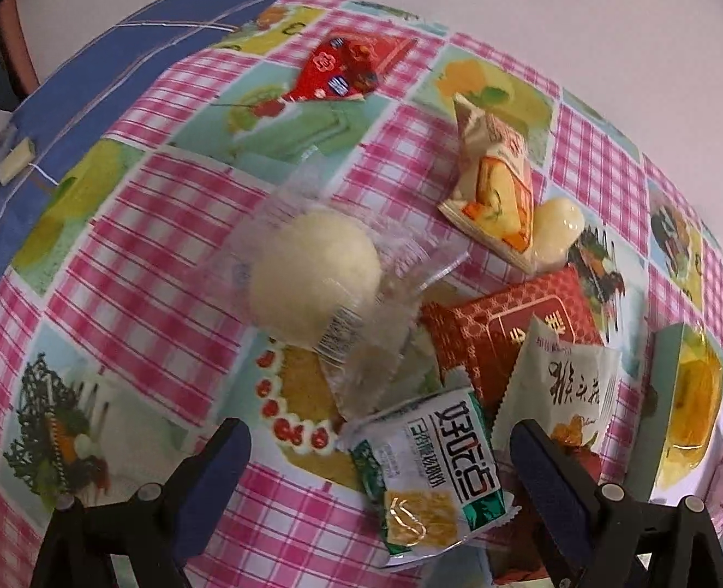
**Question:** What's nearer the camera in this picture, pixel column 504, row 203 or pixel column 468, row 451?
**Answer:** pixel column 468, row 451

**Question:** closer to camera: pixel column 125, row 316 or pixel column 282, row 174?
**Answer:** pixel column 125, row 316

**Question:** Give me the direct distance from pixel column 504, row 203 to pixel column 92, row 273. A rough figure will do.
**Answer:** 22 centimeters

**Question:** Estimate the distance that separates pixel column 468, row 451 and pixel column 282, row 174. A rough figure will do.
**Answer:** 17 centimeters

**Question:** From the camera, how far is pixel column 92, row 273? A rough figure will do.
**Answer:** 14 centimeters

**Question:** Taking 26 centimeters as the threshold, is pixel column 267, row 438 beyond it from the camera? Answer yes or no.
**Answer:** no

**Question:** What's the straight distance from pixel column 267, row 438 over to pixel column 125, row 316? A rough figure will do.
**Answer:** 9 centimeters

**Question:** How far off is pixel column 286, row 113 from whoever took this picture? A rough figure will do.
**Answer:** 20 centimeters

